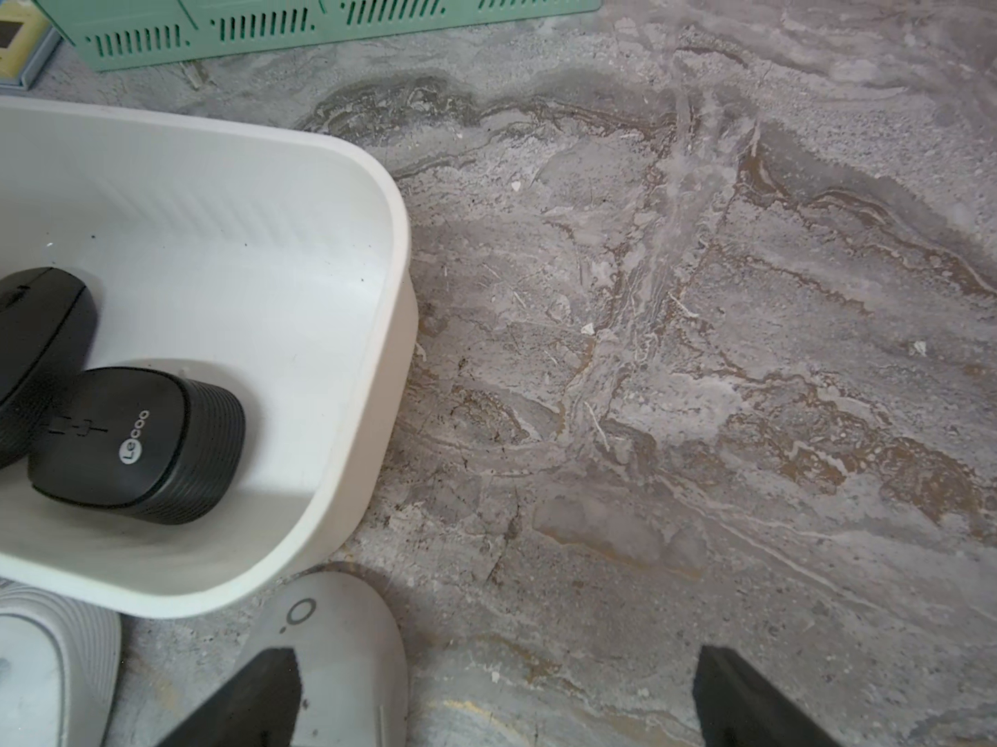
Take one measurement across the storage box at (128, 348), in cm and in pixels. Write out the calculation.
Physical size ≈ 19.0 cm
Edges: (100, 604), (155, 114)
Apparent size = √((155 - 100)² + (604 - 114)²) = 493 px
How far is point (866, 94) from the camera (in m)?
0.247
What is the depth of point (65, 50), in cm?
31.4
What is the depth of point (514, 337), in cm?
22.3
